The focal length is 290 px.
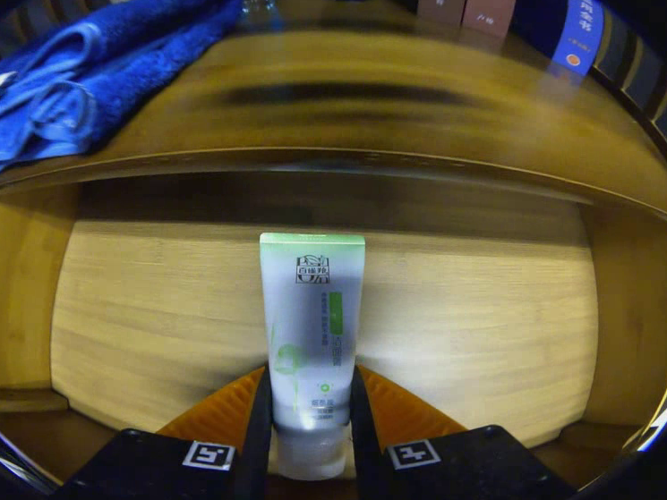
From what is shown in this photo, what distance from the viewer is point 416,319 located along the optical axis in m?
0.189

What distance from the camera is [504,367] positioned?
0.573 ft

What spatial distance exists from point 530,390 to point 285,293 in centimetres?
21.4

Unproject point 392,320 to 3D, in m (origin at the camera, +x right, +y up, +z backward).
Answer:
(0.040, -0.054, -0.189)

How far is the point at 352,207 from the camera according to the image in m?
0.217

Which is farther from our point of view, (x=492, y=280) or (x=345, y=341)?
(x=492, y=280)

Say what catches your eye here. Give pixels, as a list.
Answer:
- countertop (361, 119)
- towel (92, 74)

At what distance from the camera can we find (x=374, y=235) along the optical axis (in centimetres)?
20.9

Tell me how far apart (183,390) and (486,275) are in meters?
0.245

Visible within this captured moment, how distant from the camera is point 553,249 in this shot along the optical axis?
206 mm

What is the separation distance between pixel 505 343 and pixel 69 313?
1.229 ft

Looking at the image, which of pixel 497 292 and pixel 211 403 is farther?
pixel 497 292

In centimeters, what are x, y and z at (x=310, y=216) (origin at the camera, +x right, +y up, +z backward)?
(-1.7, 2.8, -21.5)

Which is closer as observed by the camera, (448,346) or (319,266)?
(319,266)

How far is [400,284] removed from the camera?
0.197 meters

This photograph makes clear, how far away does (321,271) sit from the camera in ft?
0.353

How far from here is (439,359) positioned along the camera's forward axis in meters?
0.179

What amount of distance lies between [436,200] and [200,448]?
22.8 centimetres
